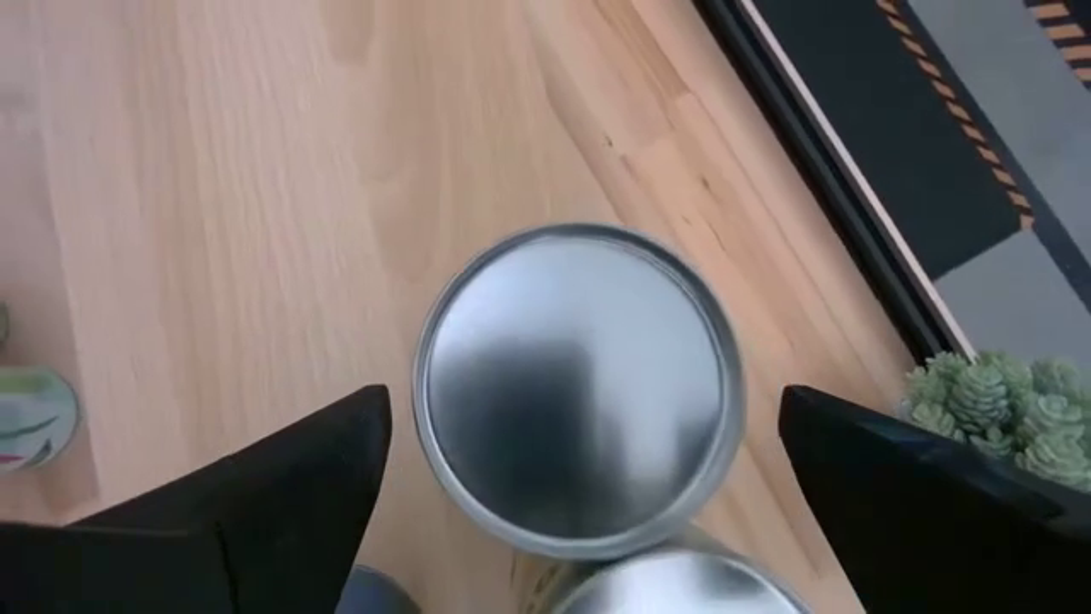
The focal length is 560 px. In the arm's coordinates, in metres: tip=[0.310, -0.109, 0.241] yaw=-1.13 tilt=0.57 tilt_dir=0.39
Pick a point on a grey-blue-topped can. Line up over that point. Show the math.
Grey-blue-topped can: at (577, 369)
Going straight down, the gripper lands at: (591, 405)
Offset right in the picture ≈ -0.003 m
Offset up in the picture ≈ 0.007 m
Picture right, in the arm's axes = (cos(yaw), sin(yaw)) = (cos(-1.13), sin(-1.13)) = (0.427, -0.904)
Picture up, in the arm's axes = (-sin(yaw), cos(yaw)) = (0.904, 0.427)
Move = offset right * picture right + offset up * picture up = -0.003 * (0.427, -0.904) + 0.007 * (0.904, 0.427) = (0.005, 0.006) m
Target = tip + move = (0.310, -0.109) + (0.005, 0.006) = (0.315, -0.103) m
Distance to move = sqrt(0.005^2 + 0.006^2) = 0.008 m
Already lined up (within 0.02 m)? 0.008 < 0.02, so yes
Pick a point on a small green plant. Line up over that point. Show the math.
Small green plant: at (1010, 406)
Going straight down, the gripper lands at: (591, 405)
Offset right in the picture ≈ 0.216 m
Offset up in the picture ≈ 0.003 m
Picture right, in the arm's axes = (cos(yaw), sin(yaw)) = (cos(-1.13), sin(-1.13)) = (0.427, -0.904)
Picture up, in the arm's axes = (-sin(yaw), cos(yaw)) = (0.904, 0.427)
Move = offset right * picture right + offset up * picture up = 0.216 * (0.427, -0.904) + 0.003 * (0.904, 0.427) = (0.095, -0.194) m
Target = tip + move = (0.310, -0.109) + (0.095, -0.194) = (0.405, -0.303) m
Distance to move = sqrt(0.095^2 + (-0.194)^2) = 0.216 m
Already lined up (within 0.02 m)? 0.216 >= 0.02, so no
